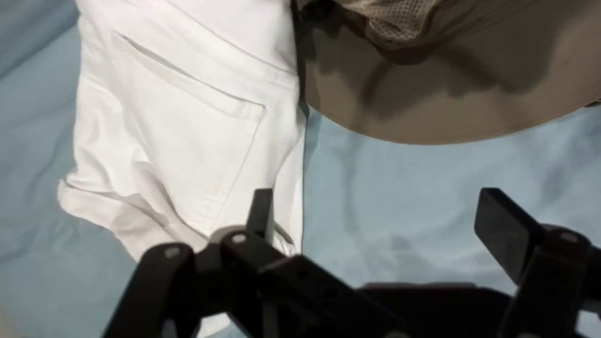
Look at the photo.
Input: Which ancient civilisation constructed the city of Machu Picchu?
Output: The Inca civilisation
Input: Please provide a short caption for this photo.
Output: Robotic gripper above clothing items
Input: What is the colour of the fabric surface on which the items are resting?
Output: Light blue
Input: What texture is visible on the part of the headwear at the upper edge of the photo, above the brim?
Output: A mesh texture
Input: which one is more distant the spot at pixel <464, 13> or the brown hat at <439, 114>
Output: the brown hat at <439, 114>
